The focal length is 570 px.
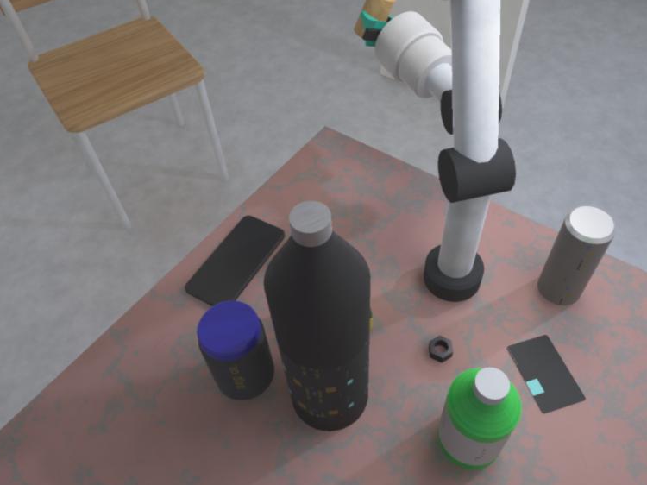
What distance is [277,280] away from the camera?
1.446 feet

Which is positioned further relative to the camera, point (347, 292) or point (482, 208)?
point (482, 208)

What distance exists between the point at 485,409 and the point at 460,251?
0.659 ft

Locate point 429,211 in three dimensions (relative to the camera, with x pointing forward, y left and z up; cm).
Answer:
(80.7, -15.1, 4.5)

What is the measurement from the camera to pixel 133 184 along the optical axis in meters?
2.08

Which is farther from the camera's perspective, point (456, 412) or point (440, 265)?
point (440, 265)

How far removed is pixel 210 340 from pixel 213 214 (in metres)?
1.44

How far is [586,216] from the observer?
24.20 inches

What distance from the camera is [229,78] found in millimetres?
2443

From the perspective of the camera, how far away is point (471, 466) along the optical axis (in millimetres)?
581

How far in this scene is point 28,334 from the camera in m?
1.71

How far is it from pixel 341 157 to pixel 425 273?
0.861 ft

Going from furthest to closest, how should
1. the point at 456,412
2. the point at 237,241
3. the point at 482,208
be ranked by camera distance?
the point at 237,241, the point at 482,208, the point at 456,412

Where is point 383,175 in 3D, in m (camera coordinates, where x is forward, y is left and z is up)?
(0.854, -0.091, 0.101)

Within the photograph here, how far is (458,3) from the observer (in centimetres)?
48.5

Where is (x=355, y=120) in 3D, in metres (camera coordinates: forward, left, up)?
(2.230, -0.128, 0.482)

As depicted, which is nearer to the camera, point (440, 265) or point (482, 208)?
point (482, 208)

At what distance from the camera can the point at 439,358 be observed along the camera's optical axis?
2.156 feet

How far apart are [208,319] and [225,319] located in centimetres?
1.8

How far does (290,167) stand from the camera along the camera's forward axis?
0.88 m

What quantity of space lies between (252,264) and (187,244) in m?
1.19

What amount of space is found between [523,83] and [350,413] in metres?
2.07

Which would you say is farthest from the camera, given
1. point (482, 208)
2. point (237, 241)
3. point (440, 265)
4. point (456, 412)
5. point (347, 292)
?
point (237, 241)
